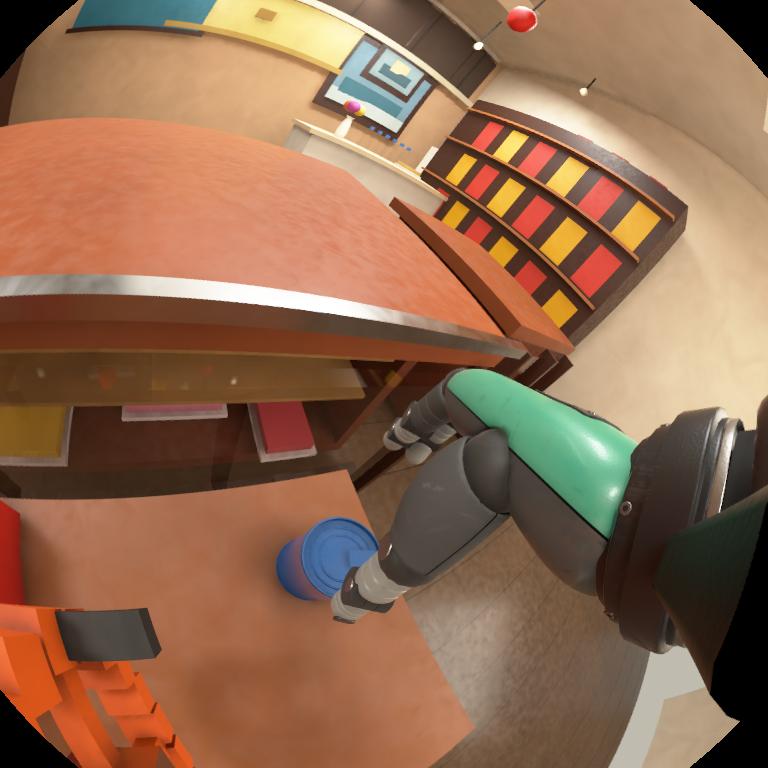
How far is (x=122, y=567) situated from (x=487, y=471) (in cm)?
29.7

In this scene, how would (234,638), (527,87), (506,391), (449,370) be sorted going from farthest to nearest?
(527,87)
(449,370)
(234,638)
(506,391)

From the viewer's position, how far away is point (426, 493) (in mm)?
97

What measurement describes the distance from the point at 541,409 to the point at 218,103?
454.7cm

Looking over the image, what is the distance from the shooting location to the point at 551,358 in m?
1.37

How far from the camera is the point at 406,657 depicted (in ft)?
0.73

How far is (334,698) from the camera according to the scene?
16.2cm

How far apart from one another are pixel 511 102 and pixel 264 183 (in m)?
4.74

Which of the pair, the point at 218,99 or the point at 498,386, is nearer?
the point at 498,386

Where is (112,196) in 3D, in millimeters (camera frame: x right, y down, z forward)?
(-465, -321, 277)

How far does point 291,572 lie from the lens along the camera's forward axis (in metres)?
0.20

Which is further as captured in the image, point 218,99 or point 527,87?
point 527,87

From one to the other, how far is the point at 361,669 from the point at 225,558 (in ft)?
0.57

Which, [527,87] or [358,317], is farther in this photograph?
[527,87]

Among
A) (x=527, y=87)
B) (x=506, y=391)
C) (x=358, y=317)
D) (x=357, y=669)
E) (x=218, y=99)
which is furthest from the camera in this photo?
(x=527, y=87)

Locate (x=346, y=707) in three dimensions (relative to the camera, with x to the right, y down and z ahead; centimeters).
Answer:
(-3.6, 31.0, 15.8)

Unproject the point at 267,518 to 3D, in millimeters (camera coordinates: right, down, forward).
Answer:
(-118, 136, 262)

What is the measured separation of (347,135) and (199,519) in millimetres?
4790

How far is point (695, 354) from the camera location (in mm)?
1600

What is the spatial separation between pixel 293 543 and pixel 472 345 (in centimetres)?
42.7

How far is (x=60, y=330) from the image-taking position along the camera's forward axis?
0.603 feet

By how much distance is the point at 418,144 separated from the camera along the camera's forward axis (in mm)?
3668

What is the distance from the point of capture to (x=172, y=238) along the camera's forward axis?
302 mm
